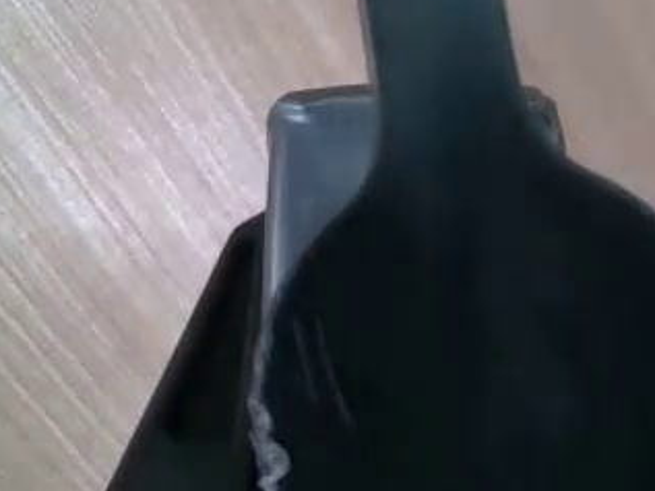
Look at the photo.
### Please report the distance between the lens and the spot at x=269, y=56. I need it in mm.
Close to 293 mm.

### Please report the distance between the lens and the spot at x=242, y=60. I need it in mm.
Close to 288 mm.

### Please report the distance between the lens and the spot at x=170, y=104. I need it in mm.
Close to 273 mm.

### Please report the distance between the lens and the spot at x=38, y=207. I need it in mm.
Close to 249 mm.

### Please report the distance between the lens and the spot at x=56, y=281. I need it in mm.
Close to 250 mm.

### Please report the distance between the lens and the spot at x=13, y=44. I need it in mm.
Close to 249 mm.

